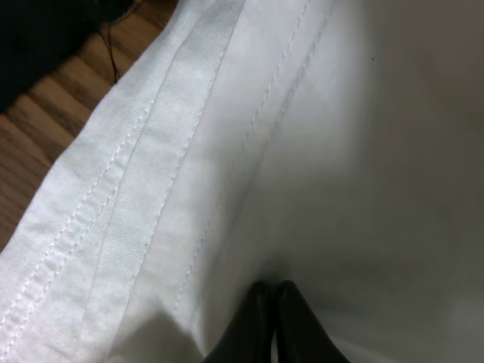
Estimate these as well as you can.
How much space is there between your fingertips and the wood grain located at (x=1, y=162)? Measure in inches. That's about 3.6in.
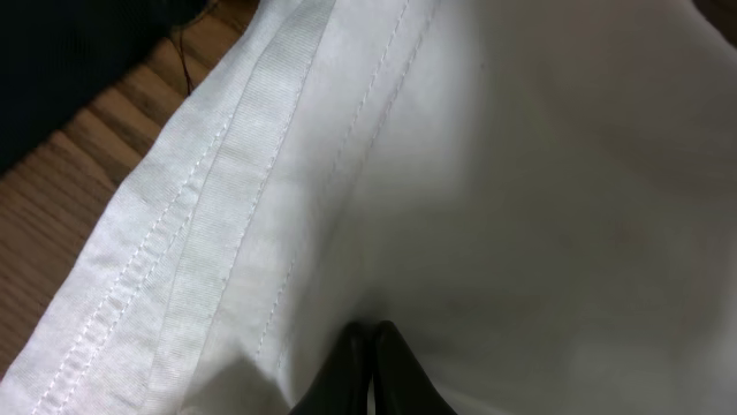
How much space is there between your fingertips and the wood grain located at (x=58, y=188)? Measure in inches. That's about 3.6in.
